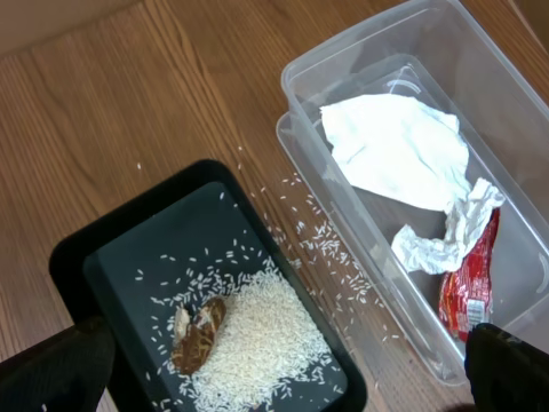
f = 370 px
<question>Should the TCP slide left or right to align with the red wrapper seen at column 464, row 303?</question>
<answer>right</answer>
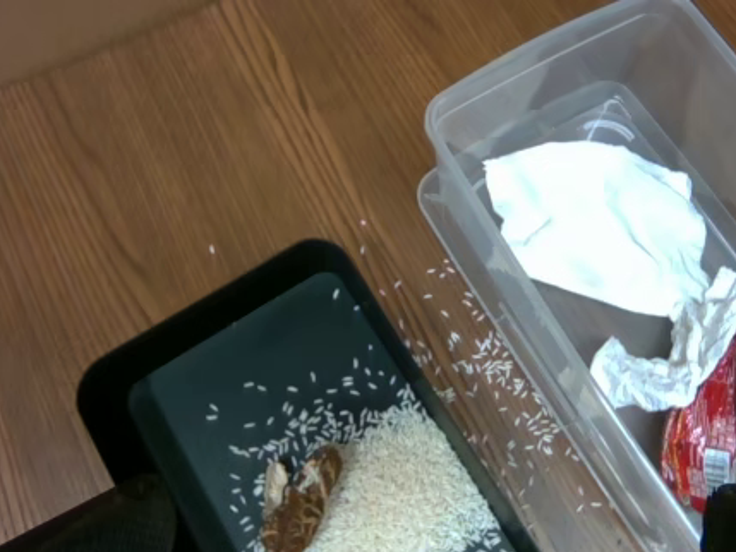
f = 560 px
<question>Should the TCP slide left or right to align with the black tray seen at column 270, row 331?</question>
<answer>left</answer>
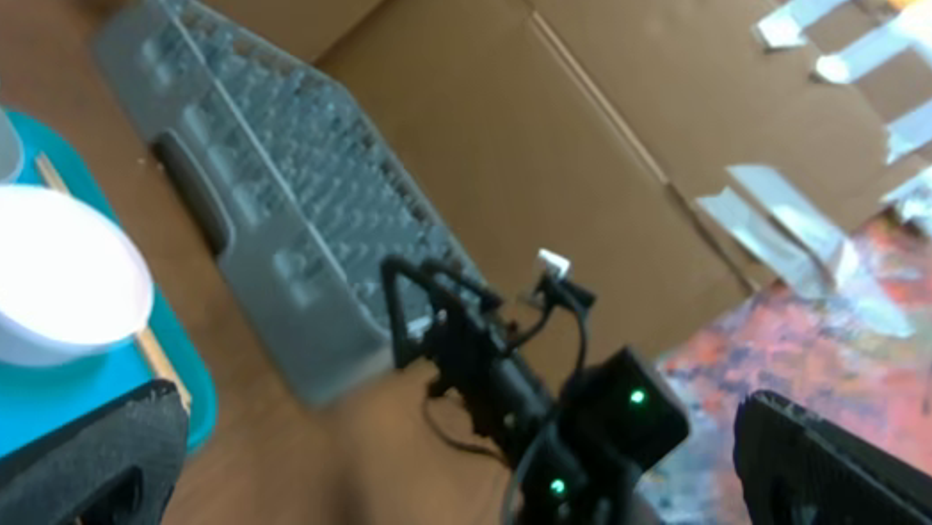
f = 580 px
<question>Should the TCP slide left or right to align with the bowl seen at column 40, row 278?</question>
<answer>left</answer>
